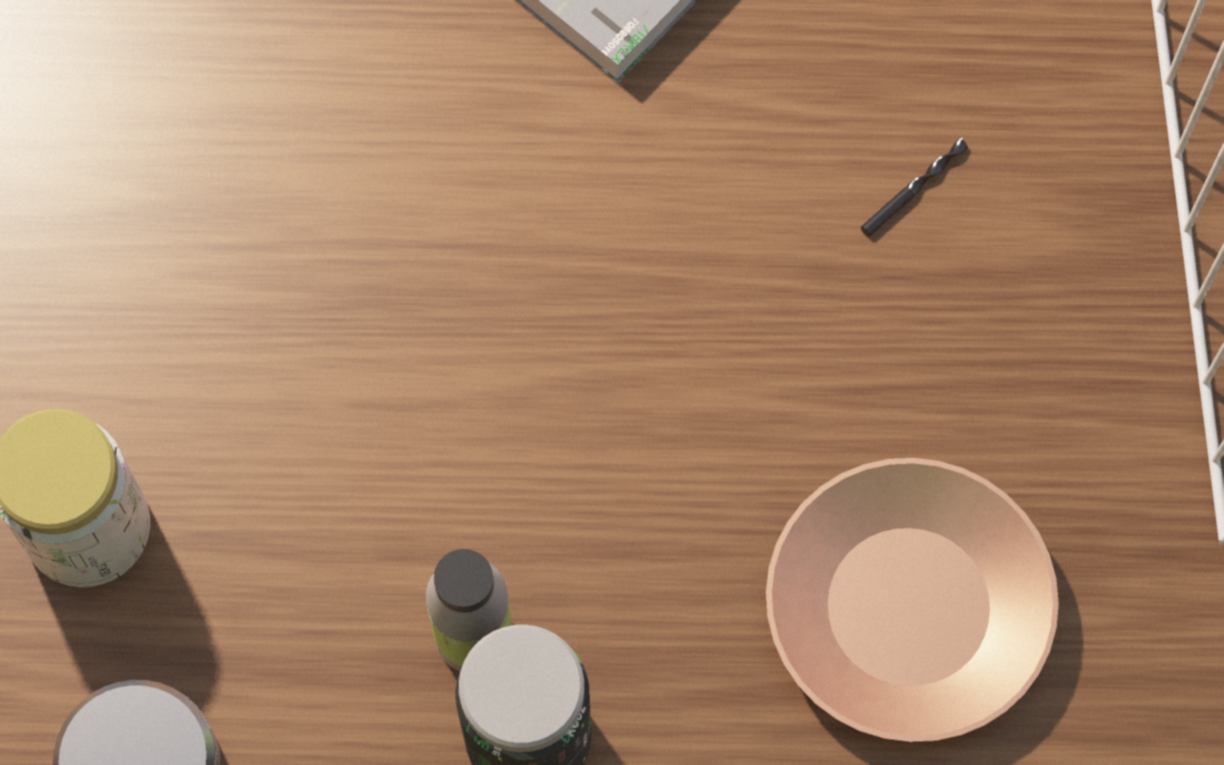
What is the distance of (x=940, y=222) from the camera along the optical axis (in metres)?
1.774

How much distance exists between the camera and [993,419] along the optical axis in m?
1.737

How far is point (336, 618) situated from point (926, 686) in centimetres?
32.0

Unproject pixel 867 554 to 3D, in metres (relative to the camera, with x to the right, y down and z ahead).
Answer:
(0.139, 0.093, 1.709)

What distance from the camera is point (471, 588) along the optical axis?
1.581m

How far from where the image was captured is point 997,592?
5.577 ft

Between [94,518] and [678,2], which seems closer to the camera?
[94,518]

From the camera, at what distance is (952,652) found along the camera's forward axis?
1.692 meters

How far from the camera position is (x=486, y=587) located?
5.187 ft

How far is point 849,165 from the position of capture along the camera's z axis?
1.785 metres

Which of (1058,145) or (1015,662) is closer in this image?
(1015,662)

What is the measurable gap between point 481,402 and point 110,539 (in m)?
0.224

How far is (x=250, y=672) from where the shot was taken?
5.557 ft

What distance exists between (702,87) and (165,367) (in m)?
0.344

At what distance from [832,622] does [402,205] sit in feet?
1.117

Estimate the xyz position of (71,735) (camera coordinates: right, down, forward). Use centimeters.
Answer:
(-28.3, 18.5, 164.8)
